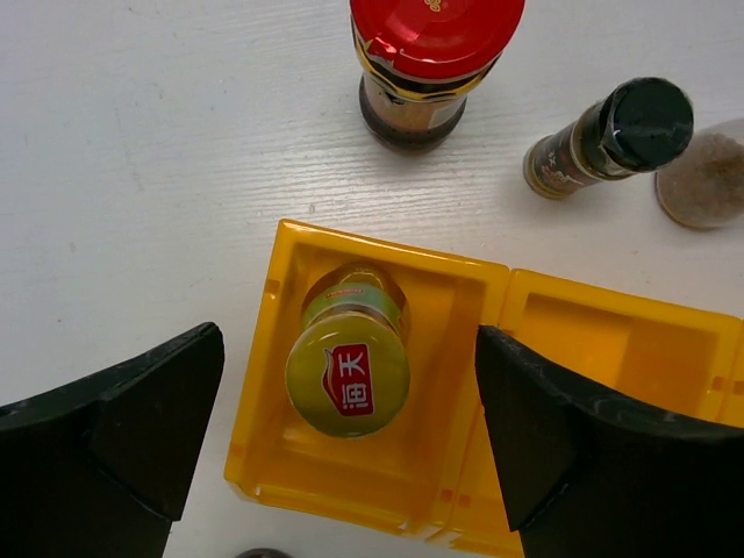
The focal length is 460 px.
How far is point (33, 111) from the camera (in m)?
0.308
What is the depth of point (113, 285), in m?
0.313
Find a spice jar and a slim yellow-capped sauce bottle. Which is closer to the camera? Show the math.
Spice jar: at (636, 130), depth ≈ 19.6 cm
Slim yellow-capped sauce bottle: at (347, 363), depth ≈ 11.8 cm
Compare the depths: 11.8 < 19.6
Answer: slim yellow-capped sauce bottle
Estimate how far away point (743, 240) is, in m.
0.300
